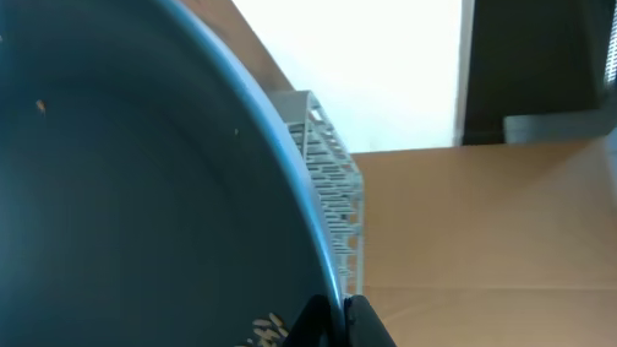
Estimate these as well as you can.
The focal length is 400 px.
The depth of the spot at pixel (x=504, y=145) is 121.6 centimeters.
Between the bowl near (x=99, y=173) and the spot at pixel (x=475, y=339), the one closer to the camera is the bowl near (x=99, y=173).
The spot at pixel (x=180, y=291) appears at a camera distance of 12.8 centimeters.
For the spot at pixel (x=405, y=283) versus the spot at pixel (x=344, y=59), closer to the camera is the spot at pixel (x=344, y=59).
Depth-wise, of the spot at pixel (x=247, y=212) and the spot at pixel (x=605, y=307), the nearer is the spot at pixel (x=247, y=212).
